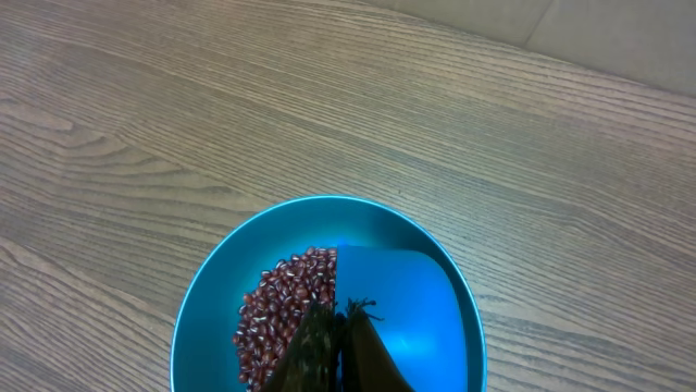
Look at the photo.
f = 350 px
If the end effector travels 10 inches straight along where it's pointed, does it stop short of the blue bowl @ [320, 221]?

Nope.

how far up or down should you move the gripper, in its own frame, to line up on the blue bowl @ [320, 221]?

You'd move 1.7 inches down.

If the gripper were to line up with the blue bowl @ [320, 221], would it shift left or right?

The answer is left.

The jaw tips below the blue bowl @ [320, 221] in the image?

Yep.

